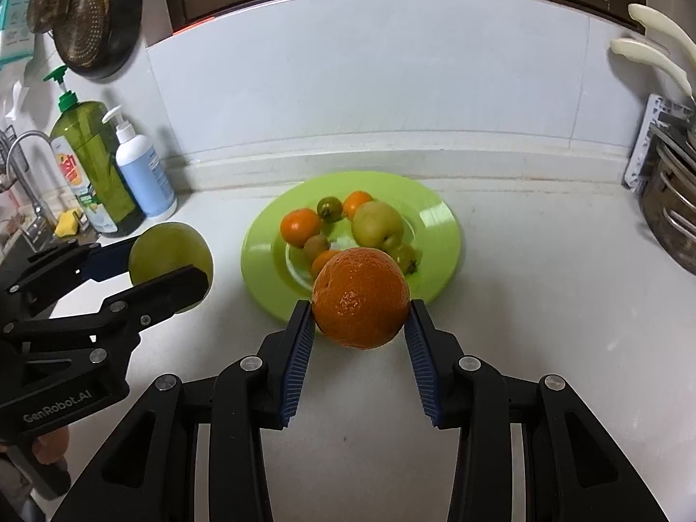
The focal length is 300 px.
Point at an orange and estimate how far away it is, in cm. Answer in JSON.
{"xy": [361, 288], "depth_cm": 10.3}
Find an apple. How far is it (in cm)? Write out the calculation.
Pixel: (378, 225)
Edge pixels: (352, 220), (404, 230)
Span in the image = √((404 − 352)² + (230 − 220)²) = 53 px
Actual span ≈ 4.9 cm
Depth = focal length × actual span / span in the image = 300 × 4.9 / 53 = 27.7 cm
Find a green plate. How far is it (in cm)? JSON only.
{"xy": [276, 269], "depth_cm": 28.2}
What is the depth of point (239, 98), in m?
0.345
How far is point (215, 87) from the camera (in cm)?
33.3
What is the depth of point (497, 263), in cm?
27.3
